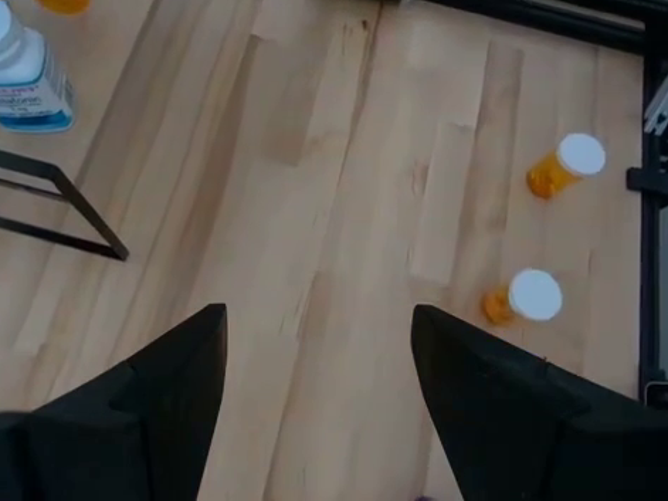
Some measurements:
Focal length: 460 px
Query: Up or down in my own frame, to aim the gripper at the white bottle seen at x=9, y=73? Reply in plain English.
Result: In the gripper's frame, pointing straight at the white bottle seen at x=9, y=73 requires the gripper to move up.
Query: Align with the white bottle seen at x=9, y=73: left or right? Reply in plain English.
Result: Relative to the gripper, the white bottle seen at x=9, y=73 is on the left.
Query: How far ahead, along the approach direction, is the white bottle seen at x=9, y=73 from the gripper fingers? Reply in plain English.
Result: The remaining forward travel before the fingers are even with the white bottle seen at x=9, y=73 is 183 mm.
